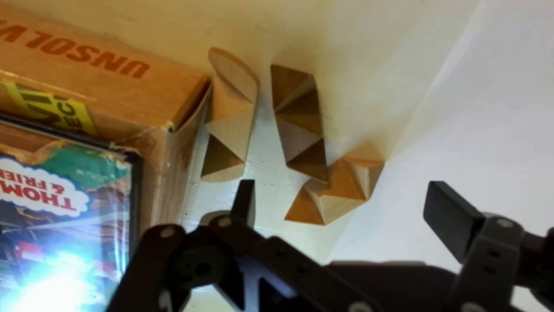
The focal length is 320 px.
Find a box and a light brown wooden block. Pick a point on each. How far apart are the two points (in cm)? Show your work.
Box: pixel (83, 85), depth ≈ 11.9 cm
Light brown wooden block: pixel (335, 196), depth ≈ 18.0 cm
Offset in the image plane ≈ 11.6 cm
Depth offset = 18.0 - 11.9 = 6.1 cm
Straight-line distance = √(offset in the image plane² + depth offset²) = √(11.6² + 6.1²) = 13.1 cm
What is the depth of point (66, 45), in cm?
13.3
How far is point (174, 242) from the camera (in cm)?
10.1
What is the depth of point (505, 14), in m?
0.133
